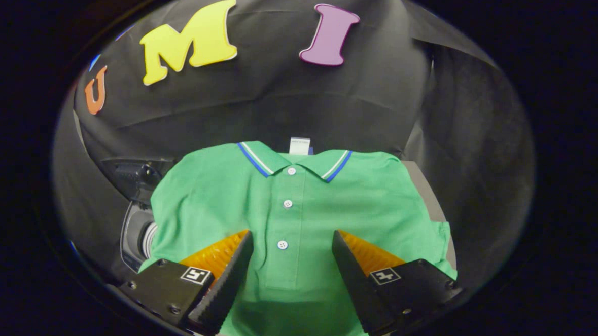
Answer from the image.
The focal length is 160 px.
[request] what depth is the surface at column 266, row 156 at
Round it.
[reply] Roughly 19 centimeters from the viewpoint.
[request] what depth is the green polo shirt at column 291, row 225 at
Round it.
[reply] Roughly 13 centimeters from the viewpoint.
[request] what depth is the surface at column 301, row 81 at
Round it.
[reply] Roughly 45 centimeters from the viewpoint.
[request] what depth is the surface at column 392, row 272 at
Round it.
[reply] Roughly 6 centimeters from the viewpoint.
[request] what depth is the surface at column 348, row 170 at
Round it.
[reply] Roughly 19 centimeters from the viewpoint.
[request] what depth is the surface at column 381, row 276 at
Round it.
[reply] Roughly 6 centimeters from the viewpoint.
